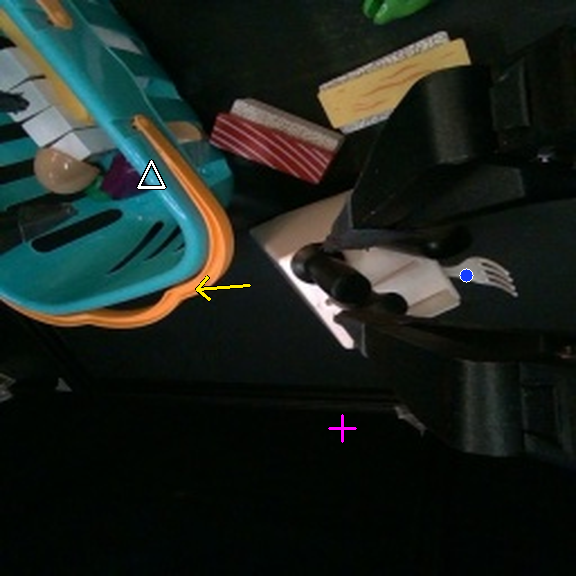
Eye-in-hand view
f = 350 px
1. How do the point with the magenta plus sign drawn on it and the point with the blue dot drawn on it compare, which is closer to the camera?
point with the blue dot drawn on it
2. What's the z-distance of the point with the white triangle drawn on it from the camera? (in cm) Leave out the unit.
20.2
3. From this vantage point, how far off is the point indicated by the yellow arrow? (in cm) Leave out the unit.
25.3
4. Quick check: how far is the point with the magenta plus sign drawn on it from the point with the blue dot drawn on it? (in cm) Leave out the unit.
24.1
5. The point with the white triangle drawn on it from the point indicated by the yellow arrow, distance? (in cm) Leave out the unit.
8.3
